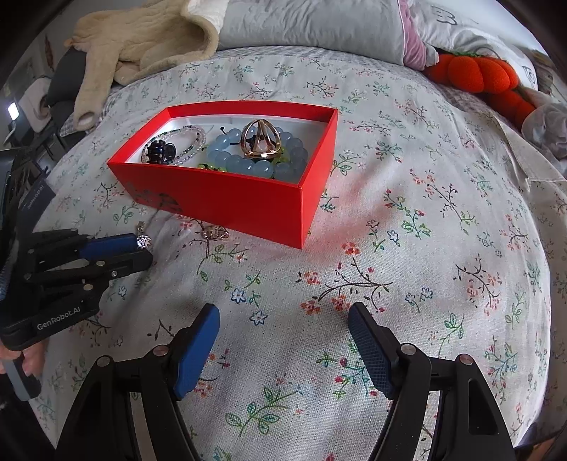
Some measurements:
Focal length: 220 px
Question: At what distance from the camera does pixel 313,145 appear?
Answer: 13.1 cm

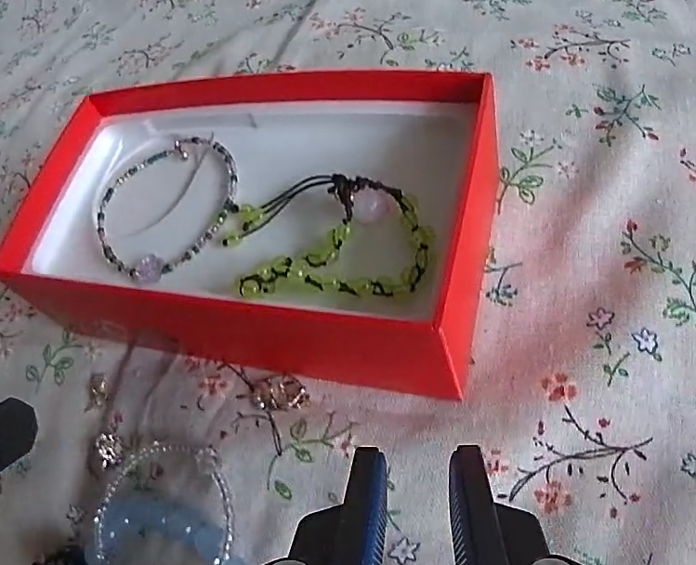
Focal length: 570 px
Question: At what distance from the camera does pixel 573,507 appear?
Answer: 15.6 cm

